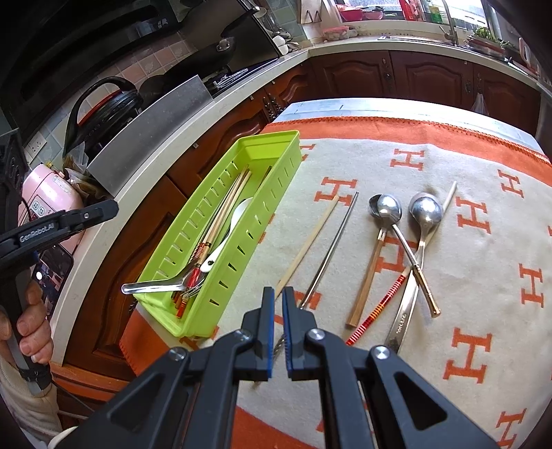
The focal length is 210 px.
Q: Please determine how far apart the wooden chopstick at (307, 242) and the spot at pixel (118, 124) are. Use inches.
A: 21.4 inches.
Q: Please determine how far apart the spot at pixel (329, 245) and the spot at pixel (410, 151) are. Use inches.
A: 7.5 inches.
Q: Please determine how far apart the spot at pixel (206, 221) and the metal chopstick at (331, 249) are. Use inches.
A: 7.5 inches.
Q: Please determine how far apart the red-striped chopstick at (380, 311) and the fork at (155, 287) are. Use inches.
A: 8.9 inches.
